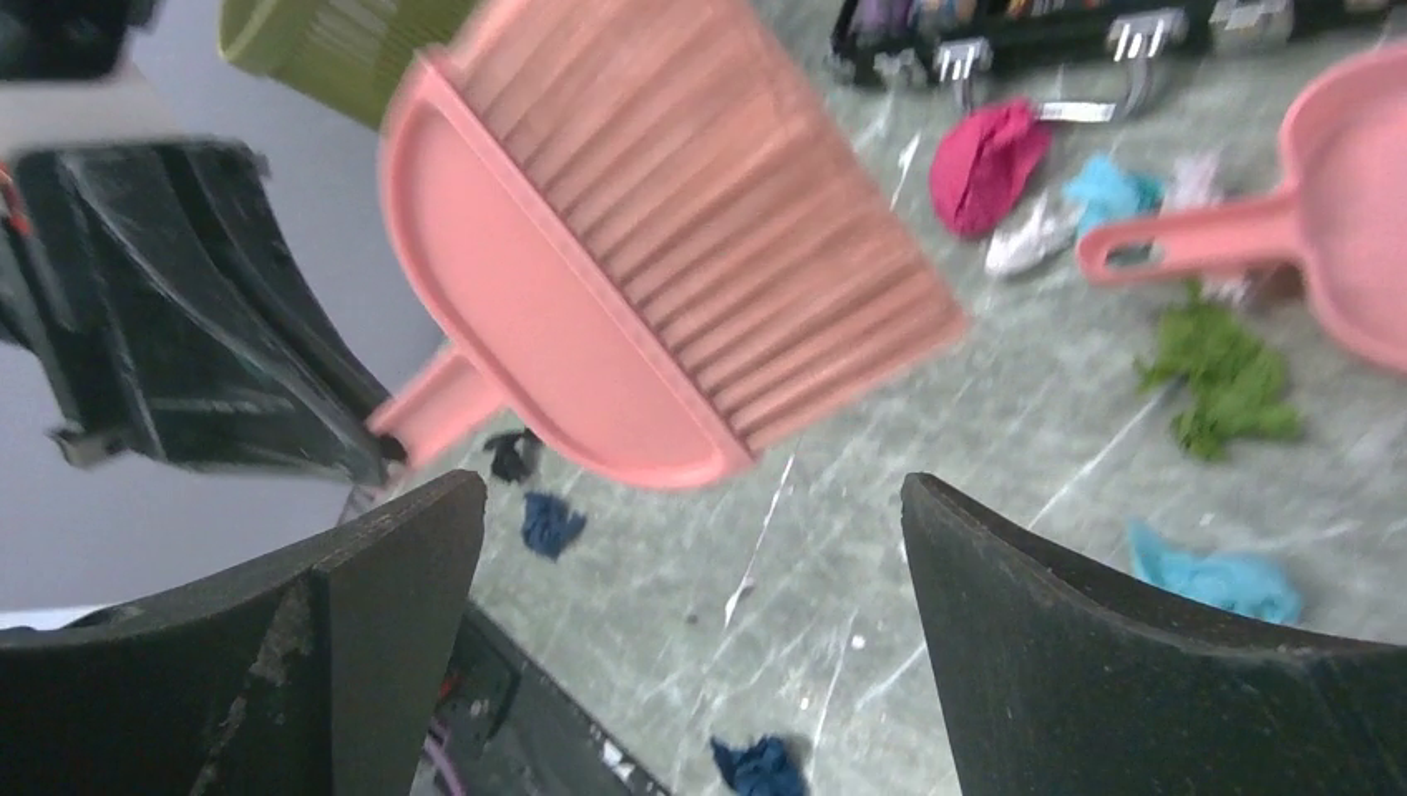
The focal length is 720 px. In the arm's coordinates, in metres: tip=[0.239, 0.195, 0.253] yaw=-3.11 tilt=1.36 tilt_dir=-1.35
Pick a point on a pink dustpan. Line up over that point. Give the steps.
Pink dustpan: at (1326, 224)
Spot straight below the gripper: (1066, 609)
Error right in the image ≈ 0.133 m
Error up in the image ≈ 0.146 m
Image right, in the arm's axes = (cos(yaw), sin(yaw)) = (cos(-3.11), sin(-3.11)) = (-1.000, -0.032)
Image up, in the arm's axes = (-sin(yaw), cos(yaw)) = (0.032, -1.000)
Move = error right · image right + error up · image up = 0.133 · (-1.000, -0.032) + 0.146 · (0.032, -1.000) = (-0.128, -0.150) m
Target = tip + move = (0.239, 0.195) + (-0.128, -0.150) = (0.111, 0.045) m
Length of the move = √((-0.128)² + (-0.150)²) = 0.197 m
Lined up before moving (within 0.02 m)? 0.197 ≥ 0.02, so no
